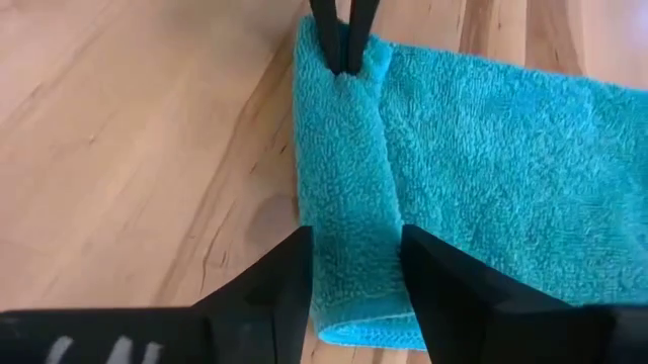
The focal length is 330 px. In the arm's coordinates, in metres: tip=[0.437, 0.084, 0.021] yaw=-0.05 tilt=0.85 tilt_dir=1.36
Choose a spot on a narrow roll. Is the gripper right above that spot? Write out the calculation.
Narrow roll: at (345, 192)
Where the gripper would land: (356, 240)
Error right in the image ≈ -0.003 m
Error up in the image ≈ 0.018 m
Image right, in the arm's axes = (cos(yaw), sin(yaw)) = (cos(-0.05), sin(-0.05)) = (0.999, -0.050)
Image up, in the arm's axes = (-sin(yaw), cos(yaw)) = (0.050, 0.999)
Move = error right × image right + error up × image up = -0.003 × (0.999, -0.050) + 0.018 × (0.050, 0.999) = (-0.002, 0.018) m
Target = tip + move = (0.437, 0.084) + (-0.002, 0.018) = (0.435, 0.102) m
Length of the move = √((-0.002)² + 0.018²) = 0.018 m
Lined up (within 0.02 m)? 0.018 < 0.02, so yes
